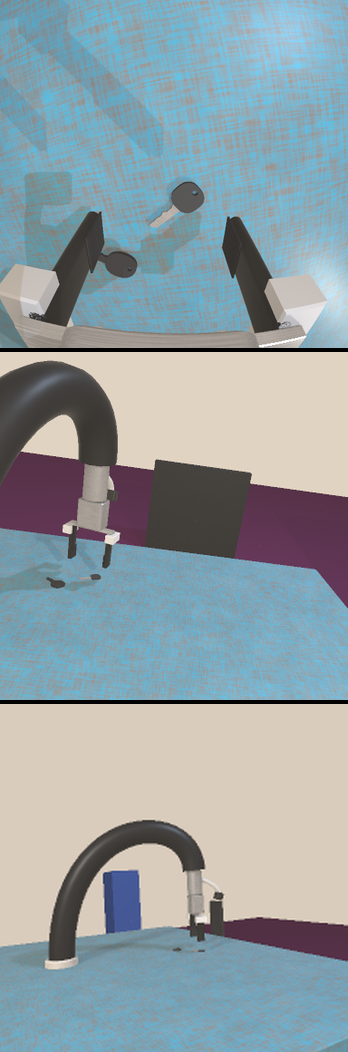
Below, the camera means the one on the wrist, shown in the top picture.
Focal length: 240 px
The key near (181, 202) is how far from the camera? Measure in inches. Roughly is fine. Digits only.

7

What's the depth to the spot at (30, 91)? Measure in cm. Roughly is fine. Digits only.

14

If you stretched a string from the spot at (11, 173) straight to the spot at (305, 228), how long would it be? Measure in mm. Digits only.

253

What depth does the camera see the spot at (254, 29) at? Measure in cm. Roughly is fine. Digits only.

13

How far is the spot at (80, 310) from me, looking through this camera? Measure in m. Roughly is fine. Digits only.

0.21

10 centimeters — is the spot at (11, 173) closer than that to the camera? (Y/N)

N.

